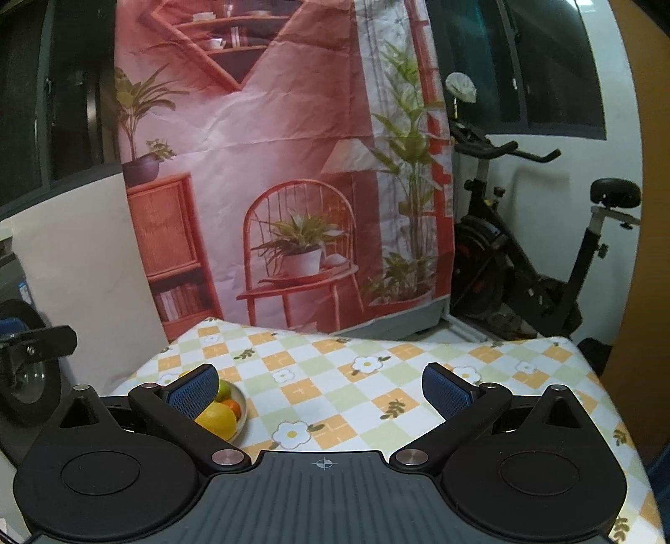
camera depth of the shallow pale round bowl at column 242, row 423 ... 0.425 m
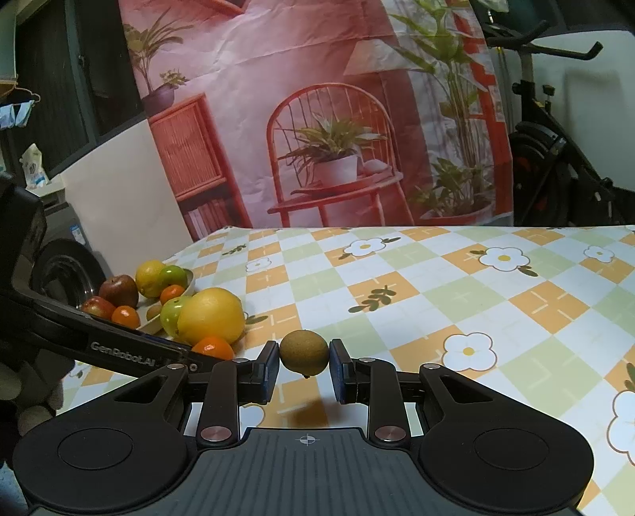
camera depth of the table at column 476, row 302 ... 0.214 m
